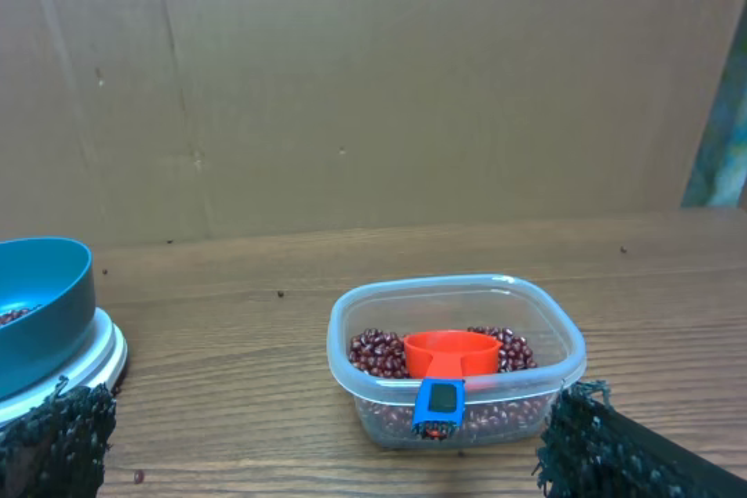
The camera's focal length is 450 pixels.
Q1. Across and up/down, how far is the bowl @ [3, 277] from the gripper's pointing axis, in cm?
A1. Left 30.1 centimetres / down 12.1 centimetres.

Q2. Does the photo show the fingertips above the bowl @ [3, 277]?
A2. No.

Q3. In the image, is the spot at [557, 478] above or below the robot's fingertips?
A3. Below.

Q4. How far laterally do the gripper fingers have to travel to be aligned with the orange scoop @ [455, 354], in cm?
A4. Right 7.5 centimetres.

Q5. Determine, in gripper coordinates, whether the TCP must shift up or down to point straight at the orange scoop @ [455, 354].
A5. Down.

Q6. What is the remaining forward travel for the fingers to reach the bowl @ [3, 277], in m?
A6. Approx. 0.281 metres.

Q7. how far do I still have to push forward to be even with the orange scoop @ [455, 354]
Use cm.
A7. Approx. 15.5 centimetres.

